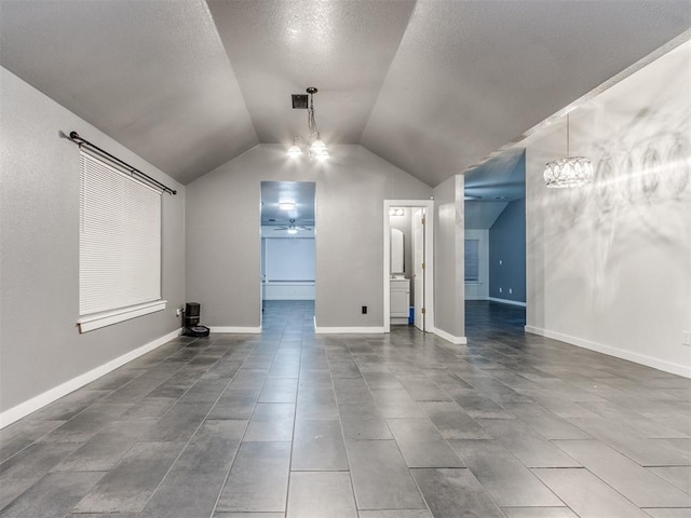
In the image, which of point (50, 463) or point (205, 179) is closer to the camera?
point (50, 463)

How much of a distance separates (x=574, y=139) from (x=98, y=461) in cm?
610

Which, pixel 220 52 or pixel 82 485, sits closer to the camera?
pixel 82 485

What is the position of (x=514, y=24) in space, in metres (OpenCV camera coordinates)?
(1.12, -1.56, 2.44)

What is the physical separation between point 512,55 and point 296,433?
3.07 metres

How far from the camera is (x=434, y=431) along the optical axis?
2439 millimetres

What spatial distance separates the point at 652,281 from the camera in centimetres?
397

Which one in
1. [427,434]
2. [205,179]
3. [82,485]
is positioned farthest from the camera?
[205,179]

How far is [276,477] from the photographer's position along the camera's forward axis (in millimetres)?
1897

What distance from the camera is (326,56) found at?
3416 mm

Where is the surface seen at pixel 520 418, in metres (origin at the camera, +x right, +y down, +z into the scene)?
(1.26, 1.15, 2.65)

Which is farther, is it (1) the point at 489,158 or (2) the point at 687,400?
(1) the point at 489,158

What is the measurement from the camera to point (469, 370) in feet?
12.7

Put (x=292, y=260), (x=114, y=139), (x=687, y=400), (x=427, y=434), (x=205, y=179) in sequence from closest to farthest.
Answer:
(x=427, y=434), (x=687, y=400), (x=114, y=139), (x=205, y=179), (x=292, y=260)

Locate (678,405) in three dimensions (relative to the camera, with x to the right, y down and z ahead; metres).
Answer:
(2.62, 1.15, 2.89)

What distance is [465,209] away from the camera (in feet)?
36.0

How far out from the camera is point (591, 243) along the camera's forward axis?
4.81 meters

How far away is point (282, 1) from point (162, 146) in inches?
101

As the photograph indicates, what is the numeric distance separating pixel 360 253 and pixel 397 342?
1608 millimetres

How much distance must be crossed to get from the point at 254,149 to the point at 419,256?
11.0 feet

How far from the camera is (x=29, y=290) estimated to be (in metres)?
2.72

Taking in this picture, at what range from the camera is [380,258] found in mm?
6117

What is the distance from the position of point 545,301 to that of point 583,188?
177 cm
